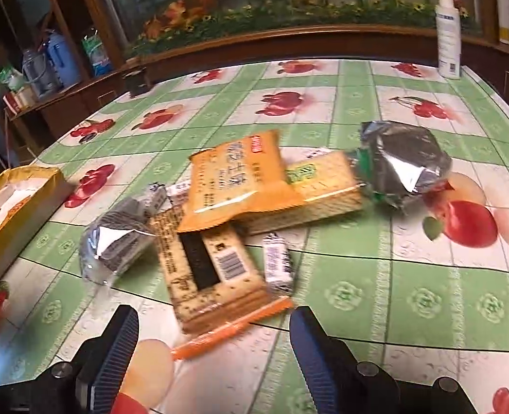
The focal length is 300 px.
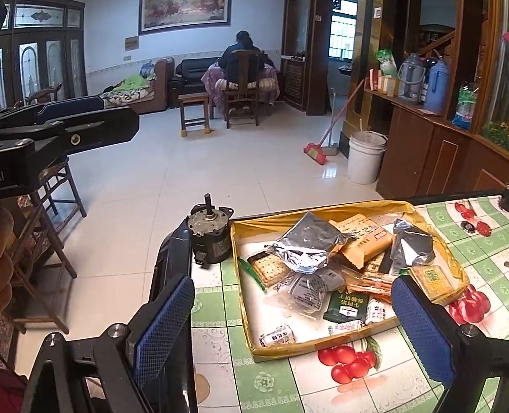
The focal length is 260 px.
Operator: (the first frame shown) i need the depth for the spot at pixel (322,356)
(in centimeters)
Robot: 7.7
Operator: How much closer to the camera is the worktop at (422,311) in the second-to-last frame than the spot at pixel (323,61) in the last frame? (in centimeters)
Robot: 318.1
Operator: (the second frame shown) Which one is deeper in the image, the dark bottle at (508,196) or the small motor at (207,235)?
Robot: dark bottle
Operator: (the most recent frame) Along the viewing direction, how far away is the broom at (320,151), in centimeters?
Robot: 238.4
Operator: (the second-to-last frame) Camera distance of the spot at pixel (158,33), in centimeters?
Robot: 125.1
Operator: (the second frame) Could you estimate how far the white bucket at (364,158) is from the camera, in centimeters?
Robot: 188.3
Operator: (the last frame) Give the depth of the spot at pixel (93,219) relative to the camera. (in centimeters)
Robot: 169.7
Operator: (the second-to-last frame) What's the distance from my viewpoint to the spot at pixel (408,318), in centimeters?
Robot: 14.7
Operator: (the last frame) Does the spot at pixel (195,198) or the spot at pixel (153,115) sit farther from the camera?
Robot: spot at pixel (153,115)
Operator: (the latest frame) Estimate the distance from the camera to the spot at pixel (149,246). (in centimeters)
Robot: 147.7
